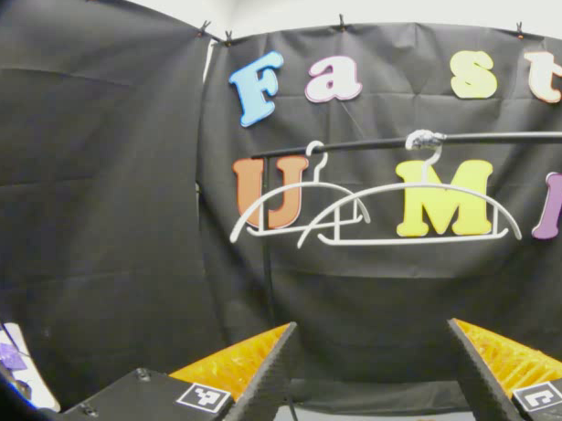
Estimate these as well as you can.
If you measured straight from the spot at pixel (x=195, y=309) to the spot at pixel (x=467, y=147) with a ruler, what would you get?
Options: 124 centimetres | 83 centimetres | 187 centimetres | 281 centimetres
124 centimetres
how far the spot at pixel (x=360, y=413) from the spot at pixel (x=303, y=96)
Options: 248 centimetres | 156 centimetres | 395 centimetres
156 centimetres
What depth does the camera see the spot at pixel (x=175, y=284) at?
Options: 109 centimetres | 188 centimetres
109 centimetres
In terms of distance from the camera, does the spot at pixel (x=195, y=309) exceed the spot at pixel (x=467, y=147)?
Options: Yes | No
Yes
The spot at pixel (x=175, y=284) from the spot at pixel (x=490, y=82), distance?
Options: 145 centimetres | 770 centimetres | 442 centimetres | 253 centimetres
145 centimetres
